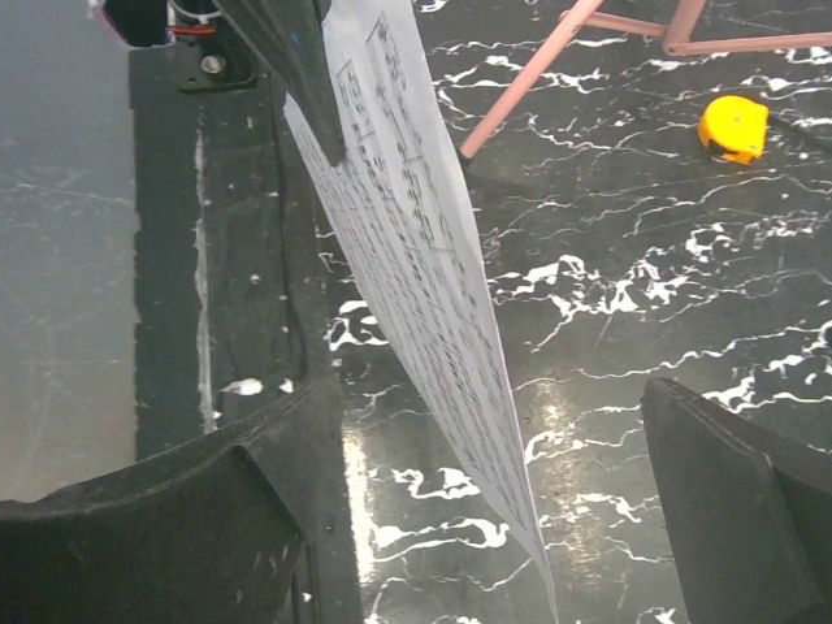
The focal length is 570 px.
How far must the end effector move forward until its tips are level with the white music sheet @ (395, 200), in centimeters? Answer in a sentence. Counting only the direction the gripper points, the white music sheet @ (395, 200) is ahead of the jaw tips by 5.8 cm.
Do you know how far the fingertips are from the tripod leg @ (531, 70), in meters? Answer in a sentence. The tripod leg @ (531, 70) is located 0.340 m from the end effector's fingertips.
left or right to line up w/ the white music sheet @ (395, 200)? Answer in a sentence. To reach the white music sheet @ (395, 200), the hand has to go left.
